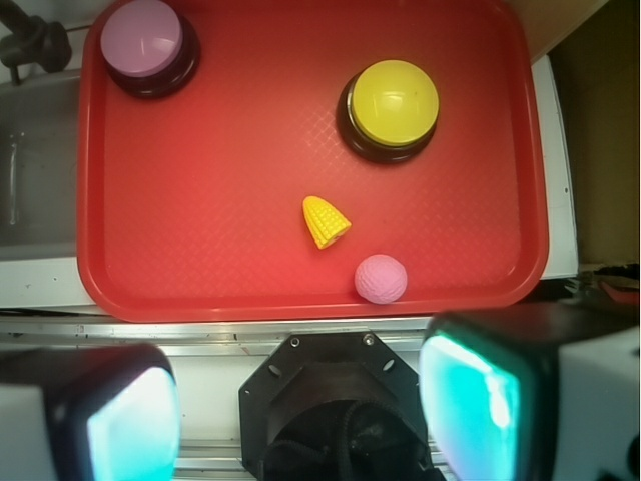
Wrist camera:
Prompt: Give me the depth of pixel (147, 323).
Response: 28.2 centimeters.

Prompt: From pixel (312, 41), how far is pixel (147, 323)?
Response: 29.3 centimeters.

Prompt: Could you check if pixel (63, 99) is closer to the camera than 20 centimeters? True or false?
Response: False.

